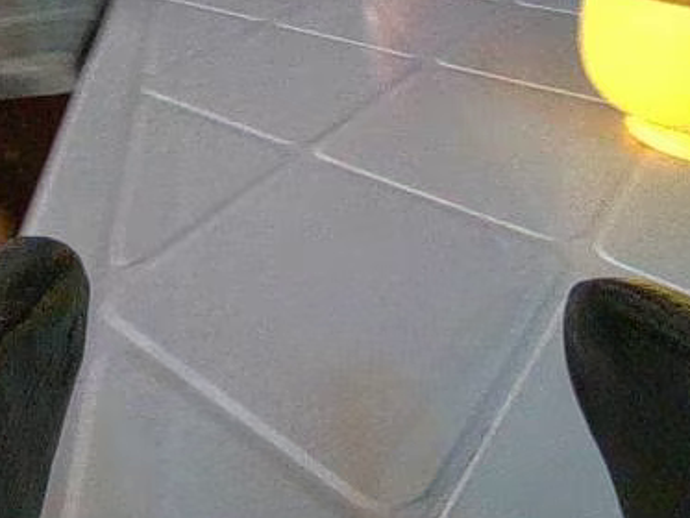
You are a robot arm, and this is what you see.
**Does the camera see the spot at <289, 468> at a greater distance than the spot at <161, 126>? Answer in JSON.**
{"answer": false}

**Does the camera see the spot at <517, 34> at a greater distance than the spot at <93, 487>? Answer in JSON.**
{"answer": true}

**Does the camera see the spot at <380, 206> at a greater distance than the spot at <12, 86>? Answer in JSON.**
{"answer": false}

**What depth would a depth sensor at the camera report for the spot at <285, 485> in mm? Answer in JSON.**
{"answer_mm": 148}

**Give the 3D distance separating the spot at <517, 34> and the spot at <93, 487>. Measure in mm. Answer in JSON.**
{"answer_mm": 293}

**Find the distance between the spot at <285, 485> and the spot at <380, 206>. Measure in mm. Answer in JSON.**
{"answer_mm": 108}

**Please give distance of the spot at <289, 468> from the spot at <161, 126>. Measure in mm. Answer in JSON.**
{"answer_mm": 170}

